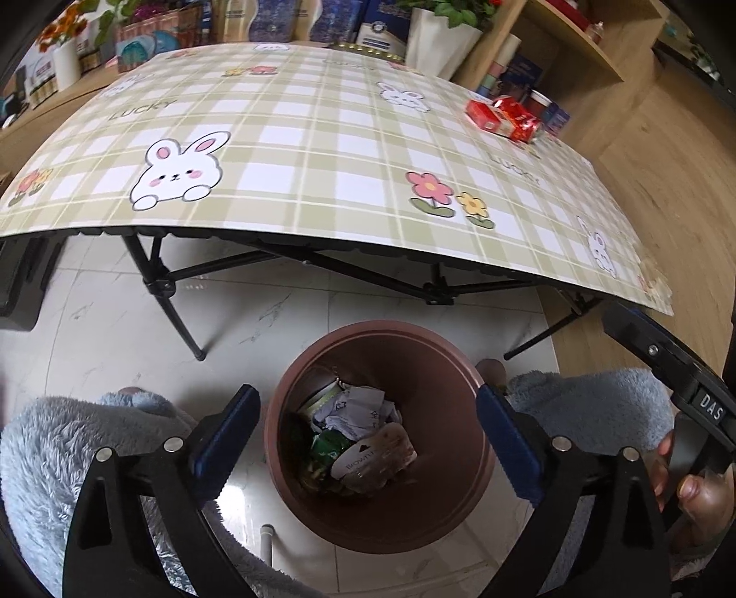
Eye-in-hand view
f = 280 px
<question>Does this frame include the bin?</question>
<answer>yep</answer>
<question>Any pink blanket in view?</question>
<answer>nope</answer>
